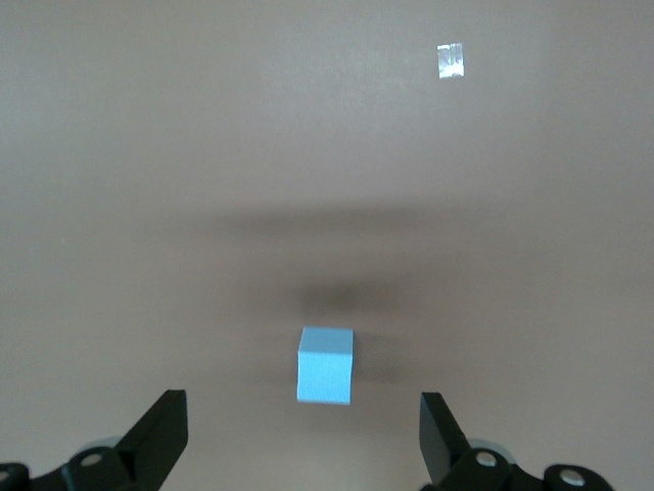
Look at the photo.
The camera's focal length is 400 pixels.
Input: Depth estimate for the spot at pixel <594, 159>, please. Measure in metres. Just the number.
Output: 0.405
Input: distance camera the spot at pixel <197, 275>
Measure in metres. Just the number.
Output: 0.462
Input: What is the depth value of the spot at pixel <504, 444>, in metres? Just the number.
Output: 0.507
